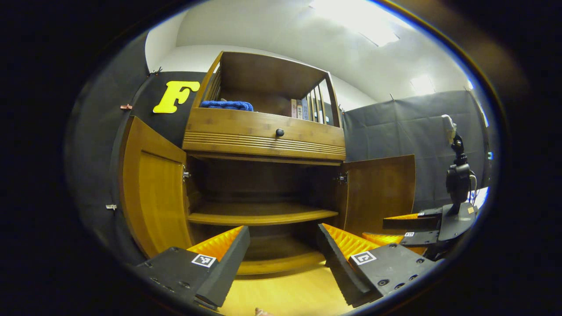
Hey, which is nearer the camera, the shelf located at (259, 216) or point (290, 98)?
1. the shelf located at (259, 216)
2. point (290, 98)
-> 1
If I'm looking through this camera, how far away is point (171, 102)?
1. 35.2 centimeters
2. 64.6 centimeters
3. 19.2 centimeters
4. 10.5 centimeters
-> 2
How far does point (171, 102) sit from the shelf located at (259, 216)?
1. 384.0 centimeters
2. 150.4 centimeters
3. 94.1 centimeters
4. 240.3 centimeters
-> 3
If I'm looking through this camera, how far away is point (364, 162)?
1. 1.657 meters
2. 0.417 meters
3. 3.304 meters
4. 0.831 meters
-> 2
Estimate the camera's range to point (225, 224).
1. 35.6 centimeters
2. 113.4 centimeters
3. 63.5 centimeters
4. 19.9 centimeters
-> 1
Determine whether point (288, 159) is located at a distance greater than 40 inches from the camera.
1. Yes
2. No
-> 2
